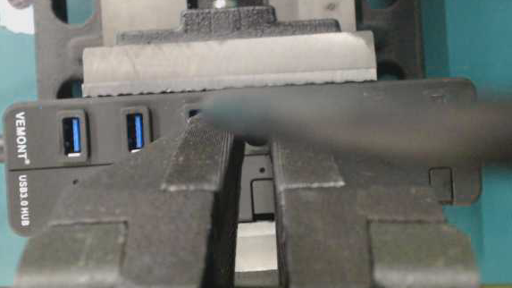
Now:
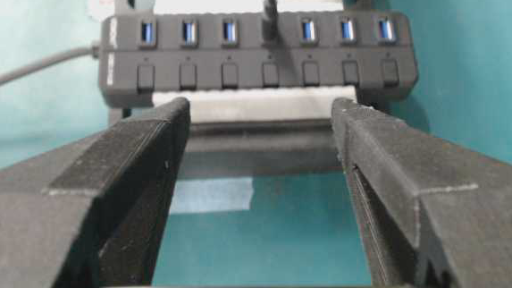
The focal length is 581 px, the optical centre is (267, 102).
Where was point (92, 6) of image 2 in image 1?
[2, 8]
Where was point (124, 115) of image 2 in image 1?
hidden
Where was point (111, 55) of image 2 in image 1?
[22, 176]
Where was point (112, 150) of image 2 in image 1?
on the gripper
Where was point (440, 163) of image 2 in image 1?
on the gripper
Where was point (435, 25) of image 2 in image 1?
[507, 29]
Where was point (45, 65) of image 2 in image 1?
out of view
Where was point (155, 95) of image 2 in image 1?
hidden
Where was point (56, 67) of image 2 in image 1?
out of view
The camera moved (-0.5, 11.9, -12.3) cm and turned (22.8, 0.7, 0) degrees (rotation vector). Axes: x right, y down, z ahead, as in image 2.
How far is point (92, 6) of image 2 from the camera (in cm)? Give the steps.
Match in image 1: (2, 8)
Lens distortion: small
With the camera's turn undone = (2, 8) rotated by (-22.8, -0.7, 0) degrees = (-11, 243)
Shift in y = 243 − 6 = 237 px
Pixels from centre = 243 − 102 = 141 px
Depth = (focal length × move down − pixels from centre × move ahead) ÷ shift = (581 × 11.9 − 141 × (-12.3)) ÷ 237 = (6913.9 − (-1734.3)) ÷ 237 = 8648.2 ÷ 237 = 36.5 cm
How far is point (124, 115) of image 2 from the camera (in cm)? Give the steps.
Match in image 1: hidden, so can't triangulate
Depth ≈ 33.0 cm
